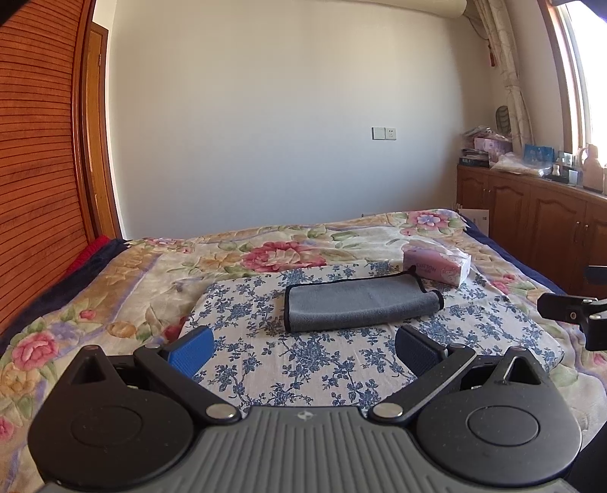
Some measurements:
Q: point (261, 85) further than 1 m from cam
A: Yes
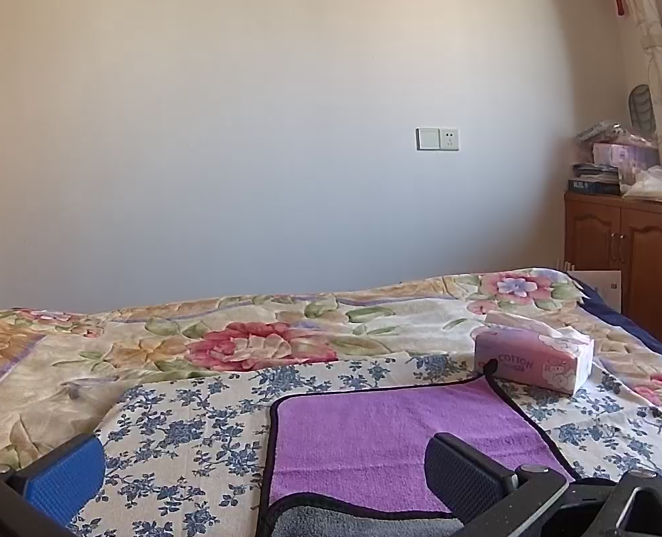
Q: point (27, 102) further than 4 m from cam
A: No
